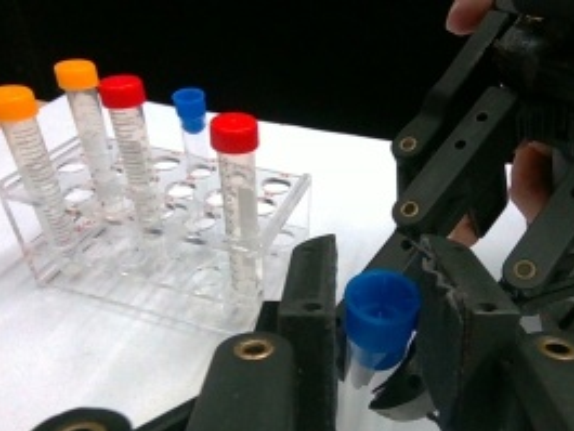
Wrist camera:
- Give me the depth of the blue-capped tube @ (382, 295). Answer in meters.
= 0.109
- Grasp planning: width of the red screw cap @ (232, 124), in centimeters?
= 1.9
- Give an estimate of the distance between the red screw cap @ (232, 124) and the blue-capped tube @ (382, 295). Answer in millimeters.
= 127
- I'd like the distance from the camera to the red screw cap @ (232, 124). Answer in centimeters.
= 20.2
